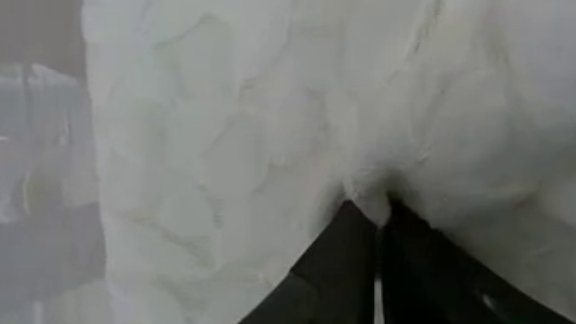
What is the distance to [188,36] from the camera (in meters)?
0.136

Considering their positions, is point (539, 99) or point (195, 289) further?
point (195, 289)

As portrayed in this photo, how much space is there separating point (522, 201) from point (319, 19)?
5.6cm

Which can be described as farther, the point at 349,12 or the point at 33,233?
the point at 33,233

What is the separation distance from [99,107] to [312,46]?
7.3 centimetres

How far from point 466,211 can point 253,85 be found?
5.7 centimetres

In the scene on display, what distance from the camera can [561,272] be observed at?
98 millimetres

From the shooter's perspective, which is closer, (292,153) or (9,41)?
(292,153)

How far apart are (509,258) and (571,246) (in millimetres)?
12

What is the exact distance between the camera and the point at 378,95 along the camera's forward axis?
0.111 metres

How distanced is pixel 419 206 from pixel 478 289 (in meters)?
0.041

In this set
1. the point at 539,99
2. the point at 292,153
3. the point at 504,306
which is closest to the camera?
the point at 504,306

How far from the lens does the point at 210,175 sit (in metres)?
0.142

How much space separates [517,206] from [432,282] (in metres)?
0.037

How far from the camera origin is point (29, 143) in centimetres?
19.1

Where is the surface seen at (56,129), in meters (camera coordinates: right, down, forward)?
(-0.074, -0.011, 0.180)

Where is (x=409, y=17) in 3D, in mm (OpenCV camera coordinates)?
(24, -28, 105)

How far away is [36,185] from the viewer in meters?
0.194

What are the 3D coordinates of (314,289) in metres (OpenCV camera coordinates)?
(0.003, 0.016, 0.071)

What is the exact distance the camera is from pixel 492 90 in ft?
0.312

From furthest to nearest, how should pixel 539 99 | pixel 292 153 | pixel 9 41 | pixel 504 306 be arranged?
pixel 9 41 > pixel 292 153 > pixel 539 99 > pixel 504 306

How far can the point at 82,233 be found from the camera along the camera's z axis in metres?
0.183

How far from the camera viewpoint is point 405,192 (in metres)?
0.110
